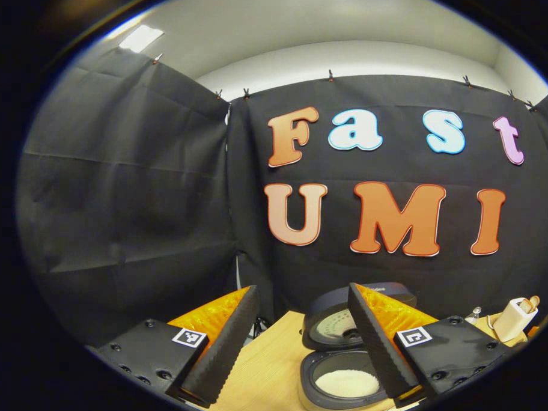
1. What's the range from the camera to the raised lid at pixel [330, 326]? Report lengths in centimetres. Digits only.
29.0
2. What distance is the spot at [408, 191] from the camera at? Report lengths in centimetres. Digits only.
58.6
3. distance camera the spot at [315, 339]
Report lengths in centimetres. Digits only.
29.7
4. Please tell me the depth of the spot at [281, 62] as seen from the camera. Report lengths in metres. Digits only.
0.939
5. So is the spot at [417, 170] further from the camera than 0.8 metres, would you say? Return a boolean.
False
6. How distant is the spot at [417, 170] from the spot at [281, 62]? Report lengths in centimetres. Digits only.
113.0
